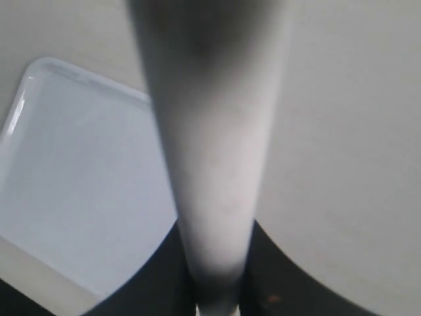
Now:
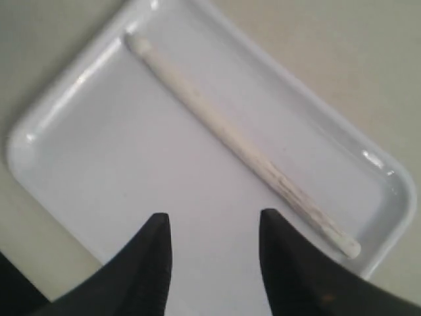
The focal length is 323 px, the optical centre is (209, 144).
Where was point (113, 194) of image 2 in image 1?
[50, 222]
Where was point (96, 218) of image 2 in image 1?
[45, 242]
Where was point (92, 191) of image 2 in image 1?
[37, 224]
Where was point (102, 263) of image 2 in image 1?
[59, 272]
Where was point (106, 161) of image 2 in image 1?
[39, 200]
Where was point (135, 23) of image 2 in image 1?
[24, 92]
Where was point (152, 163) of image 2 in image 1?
[68, 191]
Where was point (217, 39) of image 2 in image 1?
[82, 80]
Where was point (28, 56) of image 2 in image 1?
out of view
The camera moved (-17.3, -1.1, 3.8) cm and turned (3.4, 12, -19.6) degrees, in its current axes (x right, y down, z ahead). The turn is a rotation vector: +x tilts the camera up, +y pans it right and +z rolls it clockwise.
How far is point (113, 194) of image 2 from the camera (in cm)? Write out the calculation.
Match in image 1: (50, 222)
Lens distortion: small
With the camera's turn undone = (50, 222) rotated by (-3.4, -12, 19.6) degrees = (-72, 175)
Shift in x = -72 - 113 = -185 px
Pixels from centre = -72 - 209 = -281 px
Depth = (focal length · move right - pixels from centre · move ahead) / shift = (323 · (-17.3) - (-281) · 3.8) / (-185) = (-5587.9 - (-1067.8)) / (-185) = -4520.1 / (-185) = 24.4 cm
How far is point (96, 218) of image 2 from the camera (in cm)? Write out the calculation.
Match in image 1: (45, 242)
Lens distortion: small
With the camera's turn undone = (45, 242) rotated by (-3.4, -12, 19.6) degrees = (-88, 196)
Shift in x = -88 - 96 = -184 px
Pixels from centre = -88 - 209 = -297 px
Depth = (focal length · move right - pixels from centre · move ahead) / shift = (323 · (-17.3) - (-297) · 3.8) / (-184) = (-5587.9 - (-1128.6)) / (-184) = -4459.3 / (-184) = 24.2 cm
